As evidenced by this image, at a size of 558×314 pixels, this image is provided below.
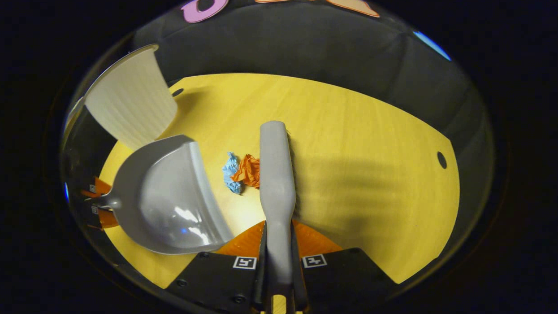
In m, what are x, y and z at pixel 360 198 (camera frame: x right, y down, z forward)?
(0.109, 0.061, 0.163)

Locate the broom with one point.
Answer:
(277, 174)

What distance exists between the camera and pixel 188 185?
0.590 feet

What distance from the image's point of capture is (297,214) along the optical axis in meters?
0.16

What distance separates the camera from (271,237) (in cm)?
10.1

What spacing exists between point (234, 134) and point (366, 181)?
0.719 ft

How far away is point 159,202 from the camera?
16.3 cm

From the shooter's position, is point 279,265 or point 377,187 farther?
point 377,187

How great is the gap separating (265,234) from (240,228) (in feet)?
0.20

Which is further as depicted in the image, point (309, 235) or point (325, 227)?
point (325, 227)

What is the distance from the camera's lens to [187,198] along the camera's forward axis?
0.557 ft

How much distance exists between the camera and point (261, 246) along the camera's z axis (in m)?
0.09

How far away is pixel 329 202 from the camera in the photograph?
0.534ft

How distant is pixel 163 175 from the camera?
0.19 meters

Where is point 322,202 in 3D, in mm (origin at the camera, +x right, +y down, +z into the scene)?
(54, 63, 164)

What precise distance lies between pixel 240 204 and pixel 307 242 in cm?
10.2

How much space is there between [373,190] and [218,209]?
21.3 cm

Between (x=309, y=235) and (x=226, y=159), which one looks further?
(x=226, y=159)
